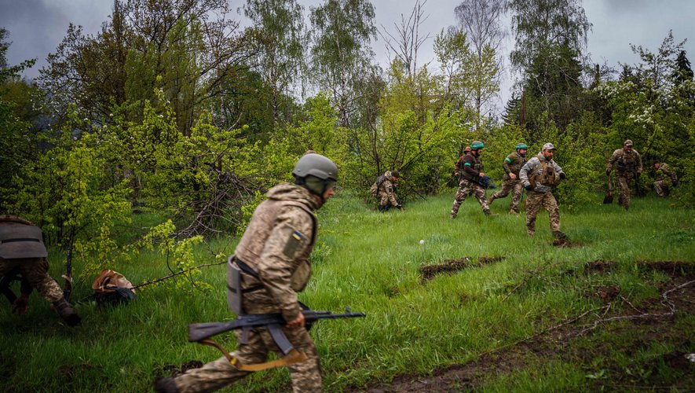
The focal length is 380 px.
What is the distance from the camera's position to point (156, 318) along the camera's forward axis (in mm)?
4699

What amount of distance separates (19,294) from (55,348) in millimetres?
2620

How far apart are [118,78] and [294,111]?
54.3 ft

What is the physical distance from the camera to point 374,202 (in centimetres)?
1489

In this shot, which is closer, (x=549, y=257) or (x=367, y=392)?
(x=367, y=392)

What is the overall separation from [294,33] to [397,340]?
95.1 ft

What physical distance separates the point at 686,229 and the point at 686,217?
2.10 meters

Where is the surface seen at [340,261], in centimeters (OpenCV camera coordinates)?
(-13, 119, 694)

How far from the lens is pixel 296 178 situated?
293 centimetres

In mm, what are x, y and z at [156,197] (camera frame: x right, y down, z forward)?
(-4391, 27, 8664)

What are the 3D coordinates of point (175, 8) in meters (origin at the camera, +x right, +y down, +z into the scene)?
(-8.01, -8.76, 17.55)

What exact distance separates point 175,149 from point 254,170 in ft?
5.57

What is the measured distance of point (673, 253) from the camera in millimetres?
5777

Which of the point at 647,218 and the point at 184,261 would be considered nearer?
the point at 184,261

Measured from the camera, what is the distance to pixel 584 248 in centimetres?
645

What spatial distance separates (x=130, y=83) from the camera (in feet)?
44.1

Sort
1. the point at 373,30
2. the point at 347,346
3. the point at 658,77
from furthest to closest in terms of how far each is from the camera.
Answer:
the point at 373,30, the point at 658,77, the point at 347,346

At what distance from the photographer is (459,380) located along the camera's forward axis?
3.35m

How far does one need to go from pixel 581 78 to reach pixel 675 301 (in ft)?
94.5

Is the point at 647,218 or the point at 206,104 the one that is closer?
the point at 647,218

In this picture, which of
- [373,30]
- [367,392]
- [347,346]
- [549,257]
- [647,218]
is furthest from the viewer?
[373,30]

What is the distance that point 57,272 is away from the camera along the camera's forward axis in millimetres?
6438

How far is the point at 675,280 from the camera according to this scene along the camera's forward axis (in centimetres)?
507
